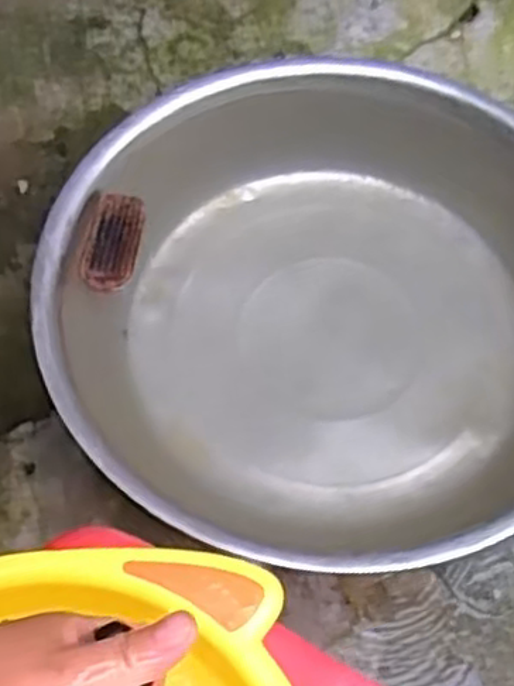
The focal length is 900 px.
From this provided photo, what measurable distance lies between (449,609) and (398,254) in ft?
1.444

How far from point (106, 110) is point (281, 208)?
33.7 cm

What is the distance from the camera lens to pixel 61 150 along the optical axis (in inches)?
50.73

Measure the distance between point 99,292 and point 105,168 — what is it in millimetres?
155

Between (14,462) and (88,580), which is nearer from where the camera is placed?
(88,580)

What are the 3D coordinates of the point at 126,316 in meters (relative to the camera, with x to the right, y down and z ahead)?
(-0.154, -0.030, 1.068)

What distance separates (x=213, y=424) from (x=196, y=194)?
0.994 feet

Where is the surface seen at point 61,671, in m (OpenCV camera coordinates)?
(-0.071, 0.118, 0.321)

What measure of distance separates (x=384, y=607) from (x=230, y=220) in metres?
0.510

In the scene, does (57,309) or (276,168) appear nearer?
(57,309)

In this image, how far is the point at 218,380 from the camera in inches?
41.95

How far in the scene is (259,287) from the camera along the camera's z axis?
3.670ft

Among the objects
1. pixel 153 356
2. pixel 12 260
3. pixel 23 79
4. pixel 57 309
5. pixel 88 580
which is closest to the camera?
pixel 88 580

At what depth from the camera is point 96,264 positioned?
1.039 m

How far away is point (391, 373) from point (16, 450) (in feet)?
1.498

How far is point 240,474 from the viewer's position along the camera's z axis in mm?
1003

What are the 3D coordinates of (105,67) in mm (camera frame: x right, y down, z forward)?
(-221, -402, 1343)

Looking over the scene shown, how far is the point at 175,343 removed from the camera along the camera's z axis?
107.9 centimetres

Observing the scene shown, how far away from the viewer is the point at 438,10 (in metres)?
1.393

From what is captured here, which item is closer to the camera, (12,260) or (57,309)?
(57,309)

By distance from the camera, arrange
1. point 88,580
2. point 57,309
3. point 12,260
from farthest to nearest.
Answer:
point 12,260, point 57,309, point 88,580

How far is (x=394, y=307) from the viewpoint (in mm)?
1115

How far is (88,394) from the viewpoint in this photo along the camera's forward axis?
0.936 metres
